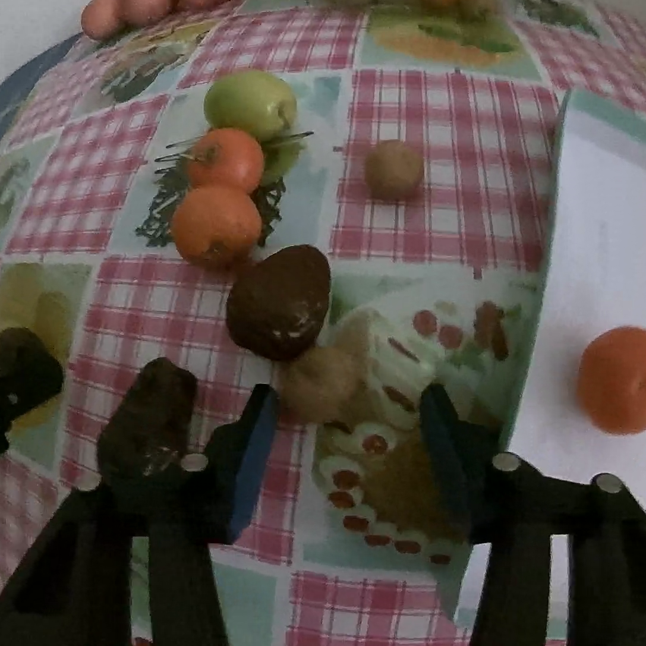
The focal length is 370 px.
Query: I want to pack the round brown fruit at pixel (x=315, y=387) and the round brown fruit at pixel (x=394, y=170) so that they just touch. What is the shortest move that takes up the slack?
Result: Approximately 0.069 metres.
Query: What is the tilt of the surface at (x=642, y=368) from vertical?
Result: Approximately 74°.
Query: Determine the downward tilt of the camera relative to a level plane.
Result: Approximately 72°.
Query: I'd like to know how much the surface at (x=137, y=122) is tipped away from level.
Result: Approximately 0°.
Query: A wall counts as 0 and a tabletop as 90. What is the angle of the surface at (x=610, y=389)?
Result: Approximately 41°.
